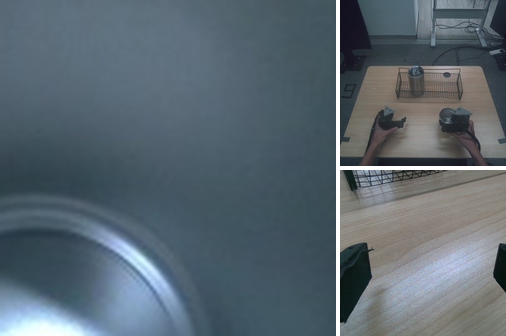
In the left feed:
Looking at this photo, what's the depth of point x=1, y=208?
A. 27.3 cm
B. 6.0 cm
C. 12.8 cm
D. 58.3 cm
C
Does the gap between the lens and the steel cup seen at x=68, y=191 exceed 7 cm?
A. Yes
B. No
A
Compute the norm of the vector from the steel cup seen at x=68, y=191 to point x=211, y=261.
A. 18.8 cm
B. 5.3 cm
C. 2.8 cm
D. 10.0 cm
C
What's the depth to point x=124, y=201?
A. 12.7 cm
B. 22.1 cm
A
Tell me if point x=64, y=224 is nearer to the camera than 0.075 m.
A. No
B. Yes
A
